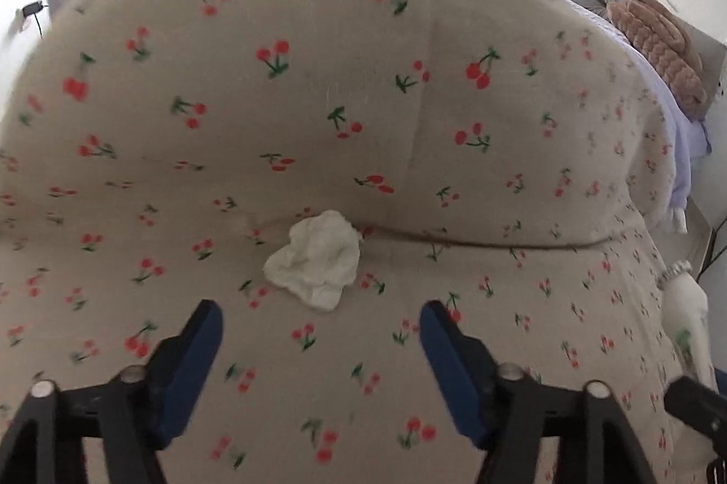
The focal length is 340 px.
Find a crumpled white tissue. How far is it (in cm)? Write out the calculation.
Location: (315, 260)
Edge pixels: (288, 236), (354, 280)
Size in pixels = √((354 - 288)² + (280 - 236)²) = 79 px
Actual size ≈ 3.6 cm
Distance from the camera = focal length × actual size / size in pixels = 340 × 3.6 / 79 = 15.5 cm
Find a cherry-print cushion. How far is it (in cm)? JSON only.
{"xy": [280, 107], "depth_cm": 10.8}
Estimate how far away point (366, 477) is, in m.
0.11
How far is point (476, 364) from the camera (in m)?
0.08
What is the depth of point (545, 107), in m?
0.12
